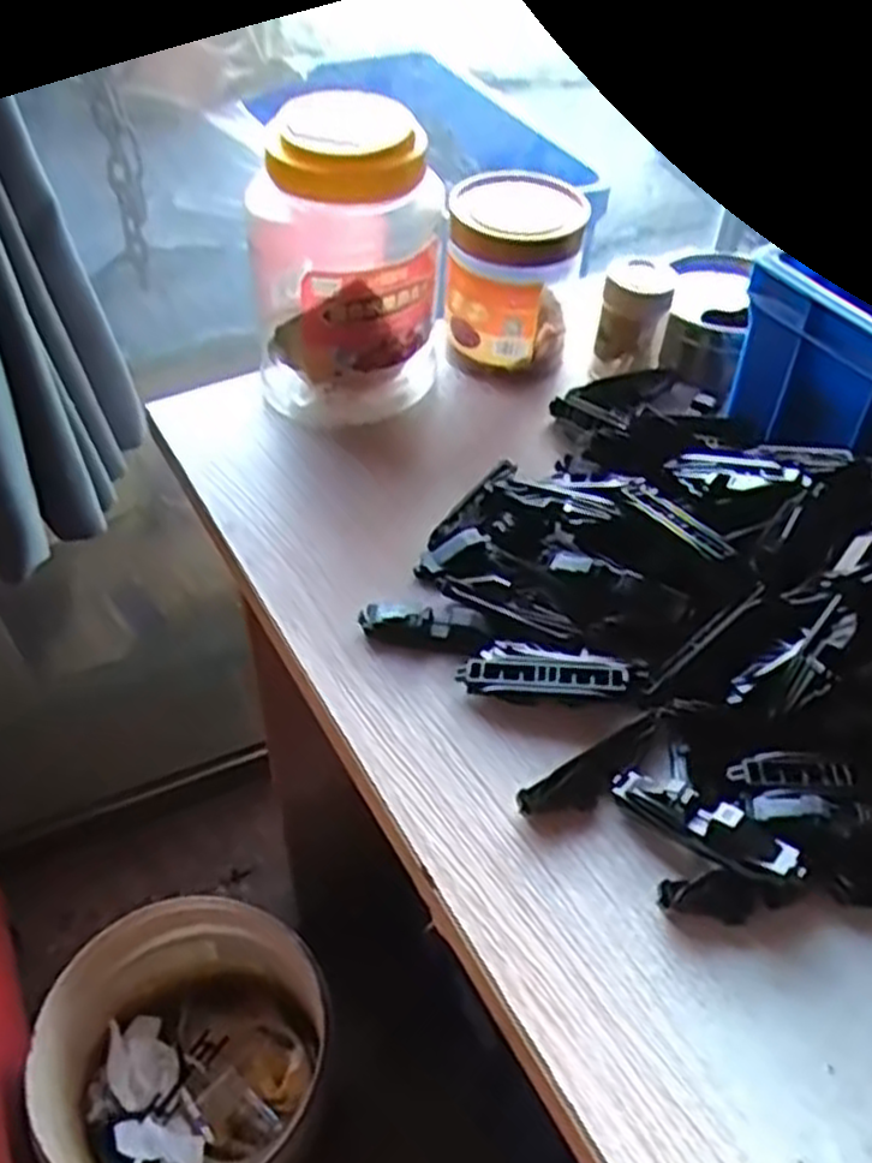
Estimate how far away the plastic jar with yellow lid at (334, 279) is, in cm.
55.1
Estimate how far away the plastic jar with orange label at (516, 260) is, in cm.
60.2
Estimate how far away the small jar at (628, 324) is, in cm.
60.1
